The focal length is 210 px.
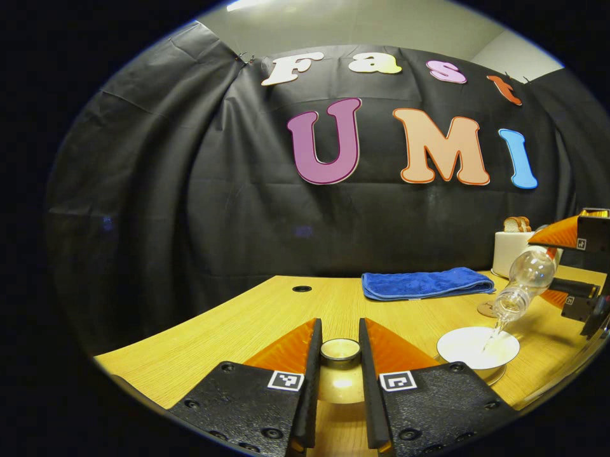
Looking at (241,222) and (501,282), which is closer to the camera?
(501,282)

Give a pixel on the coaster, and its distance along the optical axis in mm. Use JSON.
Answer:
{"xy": [487, 309], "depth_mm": 251}

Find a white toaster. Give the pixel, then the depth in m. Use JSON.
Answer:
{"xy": [509, 251], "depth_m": 0.369}

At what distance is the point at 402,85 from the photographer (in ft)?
1.831

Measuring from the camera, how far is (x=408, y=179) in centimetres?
57.4

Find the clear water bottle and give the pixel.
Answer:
(522, 279)

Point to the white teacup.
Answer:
(478, 348)

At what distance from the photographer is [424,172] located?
554 mm

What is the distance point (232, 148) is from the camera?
709mm

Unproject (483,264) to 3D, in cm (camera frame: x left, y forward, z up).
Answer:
(-63.1, 51.2, -14.8)

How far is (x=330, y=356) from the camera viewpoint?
92mm

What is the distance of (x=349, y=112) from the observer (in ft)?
1.746

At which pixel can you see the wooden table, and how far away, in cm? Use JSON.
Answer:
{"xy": [234, 324], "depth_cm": 32.1}

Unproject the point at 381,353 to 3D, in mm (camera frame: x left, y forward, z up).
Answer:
(-36, 80, -74)

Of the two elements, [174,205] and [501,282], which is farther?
[174,205]

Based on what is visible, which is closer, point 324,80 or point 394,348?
point 394,348

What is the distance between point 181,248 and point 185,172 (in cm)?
28.6

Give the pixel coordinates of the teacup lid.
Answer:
(342, 381)

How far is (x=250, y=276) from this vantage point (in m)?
0.739

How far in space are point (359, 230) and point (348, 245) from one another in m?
0.070

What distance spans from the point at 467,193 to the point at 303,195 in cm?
57.5

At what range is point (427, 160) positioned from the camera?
0.549 meters

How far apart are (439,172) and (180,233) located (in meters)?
0.890
